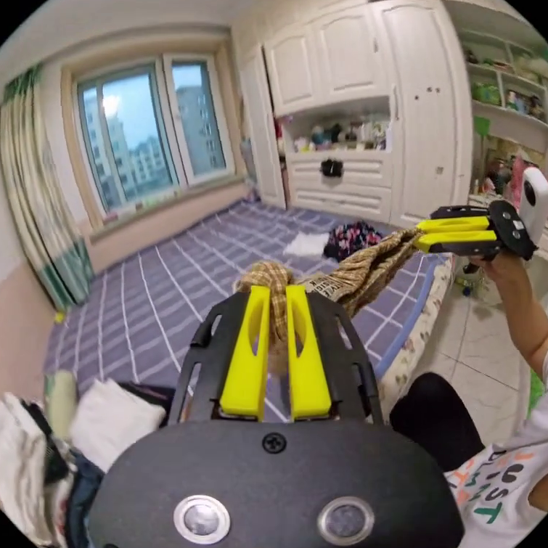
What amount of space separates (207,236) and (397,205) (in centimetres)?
148.0

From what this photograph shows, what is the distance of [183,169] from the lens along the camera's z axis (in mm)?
1843

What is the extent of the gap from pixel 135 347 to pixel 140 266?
0.940 m

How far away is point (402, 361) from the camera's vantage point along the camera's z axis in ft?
1.828

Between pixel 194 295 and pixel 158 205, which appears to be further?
pixel 158 205

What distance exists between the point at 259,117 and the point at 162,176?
110.5cm

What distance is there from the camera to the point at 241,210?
2087mm

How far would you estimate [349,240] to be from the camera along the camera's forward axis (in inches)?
45.75

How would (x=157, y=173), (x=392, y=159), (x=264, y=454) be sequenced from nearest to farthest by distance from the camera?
(x=264, y=454)
(x=392, y=159)
(x=157, y=173)

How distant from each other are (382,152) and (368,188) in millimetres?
263

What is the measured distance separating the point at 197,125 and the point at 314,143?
1241 millimetres

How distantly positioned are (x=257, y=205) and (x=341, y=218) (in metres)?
0.965

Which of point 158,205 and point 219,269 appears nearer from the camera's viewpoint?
point 219,269

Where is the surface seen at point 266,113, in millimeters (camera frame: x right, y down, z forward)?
(-73, -1359, 1431)

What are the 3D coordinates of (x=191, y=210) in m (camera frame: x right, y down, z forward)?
(-0.805, -0.627, 1.854)

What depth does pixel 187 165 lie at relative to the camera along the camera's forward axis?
183.6 cm

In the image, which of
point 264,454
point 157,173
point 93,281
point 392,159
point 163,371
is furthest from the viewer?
point 157,173

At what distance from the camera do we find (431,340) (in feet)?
3.501

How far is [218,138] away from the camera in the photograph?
1.935 m

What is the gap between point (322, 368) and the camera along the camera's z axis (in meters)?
0.072

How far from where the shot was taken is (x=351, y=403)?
0.192ft

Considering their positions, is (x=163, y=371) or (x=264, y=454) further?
(x=163, y=371)

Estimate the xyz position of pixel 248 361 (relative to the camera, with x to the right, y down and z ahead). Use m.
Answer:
(-0.010, 0.034, 0.075)
